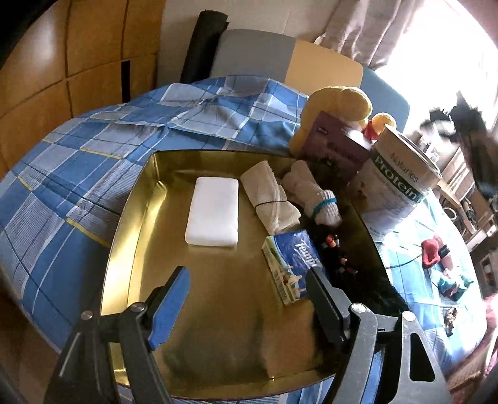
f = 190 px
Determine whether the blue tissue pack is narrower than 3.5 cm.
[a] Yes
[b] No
b
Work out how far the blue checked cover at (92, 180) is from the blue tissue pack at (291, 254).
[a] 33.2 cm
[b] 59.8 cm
a
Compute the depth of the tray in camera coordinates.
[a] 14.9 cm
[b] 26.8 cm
a
